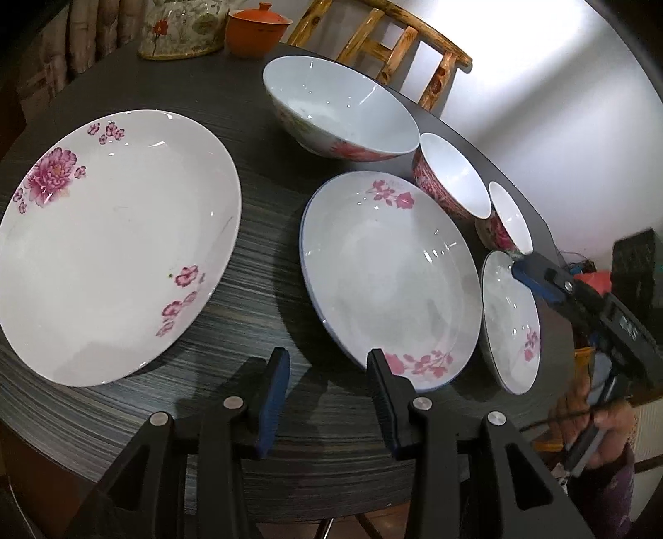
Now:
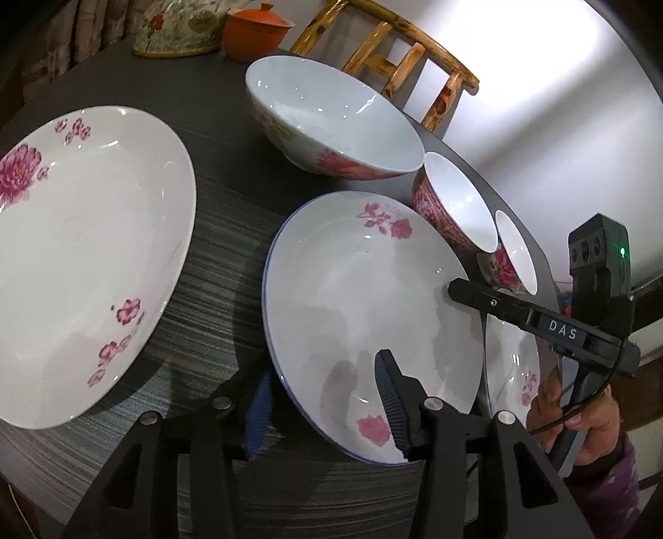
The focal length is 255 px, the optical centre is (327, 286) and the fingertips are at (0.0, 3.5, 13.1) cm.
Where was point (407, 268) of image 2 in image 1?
[412, 233]
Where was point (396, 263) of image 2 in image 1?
[402, 230]
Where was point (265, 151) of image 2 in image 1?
[283, 140]
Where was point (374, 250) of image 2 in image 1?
[382, 219]
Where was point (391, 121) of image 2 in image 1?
[390, 108]
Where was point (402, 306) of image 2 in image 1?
[409, 267]
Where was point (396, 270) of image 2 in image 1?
[402, 236]
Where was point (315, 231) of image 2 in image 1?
[335, 205]
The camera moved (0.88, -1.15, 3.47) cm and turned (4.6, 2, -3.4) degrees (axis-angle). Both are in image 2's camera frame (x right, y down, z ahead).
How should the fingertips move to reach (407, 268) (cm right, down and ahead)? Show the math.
In image 1: (412, 233)
Lens distortion: small
With the camera's turn undone = (412, 233) rotated by (-4.6, -2, 3.4) degrees = (404, 259)
Disparity in y = 259 - 268 = -9 px, too small to triangulate
Depth ≈ 18.0 cm
Right of the camera ≈ 5.9 cm
Down from the camera ≈ -1.3 cm
Offset = (right, down, depth) - fingertips = (5.9, -1.3, 18.0) - (0.0, 3.5, 13.1) = (5.9, -4.8, 4.9) cm
Is that point where the fingertips would close? no
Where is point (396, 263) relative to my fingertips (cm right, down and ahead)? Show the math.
In image 1: (402, 230)
Lens distortion: small
With the camera's turn undone = (402, 230) rotated by (-4.6, -2, 3.4) degrees = (394, 256)
Disparity in y = 256 - 263 = -7 px, too small to triangulate
Depth ≈ 17.7 cm
Right of the camera ≈ 5.0 cm
Down from the camera ≈ -1.6 cm
Offset = (right, down, depth) - fingertips = (5.0, -1.6, 17.7) - (0.0, 3.5, 13.1) = (5.0, -5.1, 4.6) cm
Is that point where the fingertips would close? no
